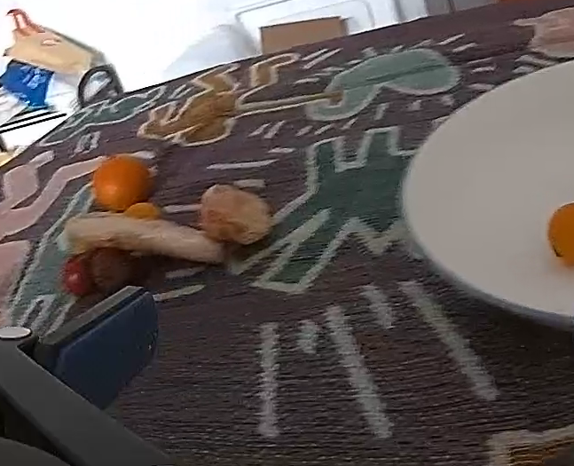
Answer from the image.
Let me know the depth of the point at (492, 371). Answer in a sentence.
Along the camera's viewing axis, the point at (492, 371) is 0.224m out.
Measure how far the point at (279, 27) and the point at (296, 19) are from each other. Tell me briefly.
The point at (279, 27) and the point at (296, 19) are 0.055m apart.
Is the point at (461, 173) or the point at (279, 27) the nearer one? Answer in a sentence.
Of the point at (279, 27) and the point at (461, 173), the one nearer the lens is the point at (461, 173).
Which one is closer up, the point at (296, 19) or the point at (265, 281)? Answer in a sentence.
Of the point at (296, 19) and the point at (265, 281), the one in front from the camera's view is the point at (265, 281).
